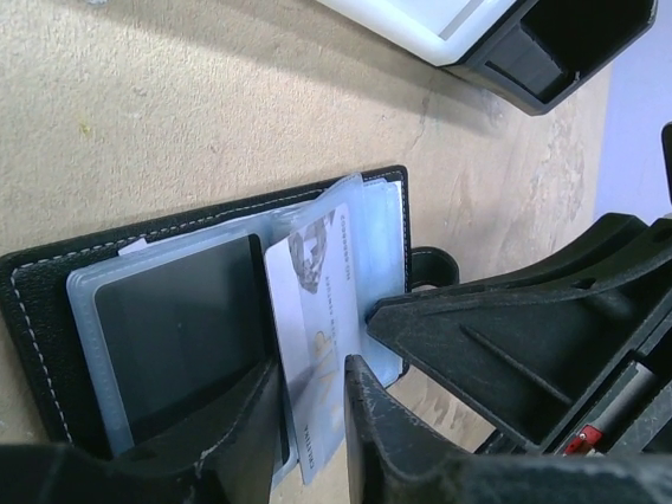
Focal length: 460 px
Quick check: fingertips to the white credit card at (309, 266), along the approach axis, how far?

2.3 cm

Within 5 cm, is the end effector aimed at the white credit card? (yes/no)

yes

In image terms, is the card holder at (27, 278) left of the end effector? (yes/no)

yes

